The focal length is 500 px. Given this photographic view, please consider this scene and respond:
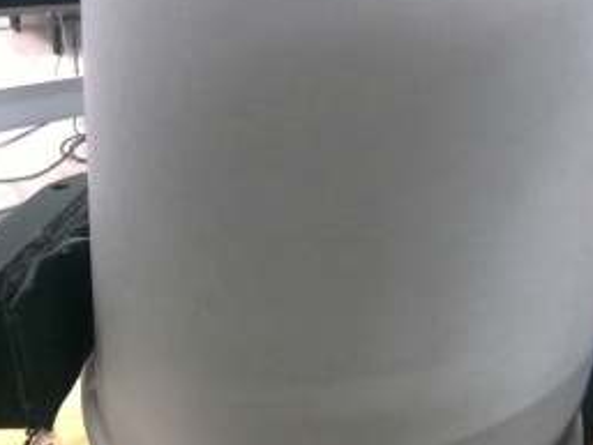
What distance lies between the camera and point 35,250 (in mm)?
74

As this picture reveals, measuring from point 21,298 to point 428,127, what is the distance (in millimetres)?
58

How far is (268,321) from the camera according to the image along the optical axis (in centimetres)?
5.4

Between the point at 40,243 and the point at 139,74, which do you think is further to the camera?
the point at 40,243

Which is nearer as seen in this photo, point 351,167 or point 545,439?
point 351,167

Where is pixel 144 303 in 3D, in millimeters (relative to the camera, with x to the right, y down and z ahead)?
(-18, 10, 60)

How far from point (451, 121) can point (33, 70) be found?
2.927 meters

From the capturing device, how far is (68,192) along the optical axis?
8.7cm

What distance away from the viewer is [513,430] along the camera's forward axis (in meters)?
0.064

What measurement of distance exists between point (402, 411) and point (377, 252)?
2.1 centimetres

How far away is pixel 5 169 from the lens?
182.8 centimetres

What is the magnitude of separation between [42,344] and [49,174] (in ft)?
6.499

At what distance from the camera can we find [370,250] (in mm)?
50

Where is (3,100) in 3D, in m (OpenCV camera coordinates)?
(-0.900, -0.376, 1.511)

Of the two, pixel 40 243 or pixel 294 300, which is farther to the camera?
pixel 40 243

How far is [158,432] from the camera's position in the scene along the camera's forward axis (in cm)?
6.7

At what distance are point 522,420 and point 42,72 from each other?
9.506 ft

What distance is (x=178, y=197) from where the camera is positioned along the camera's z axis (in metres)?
0.052

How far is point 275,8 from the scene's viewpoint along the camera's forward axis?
0.041m

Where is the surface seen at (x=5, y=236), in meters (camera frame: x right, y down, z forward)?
(-0.043, 0.002, 0.074)
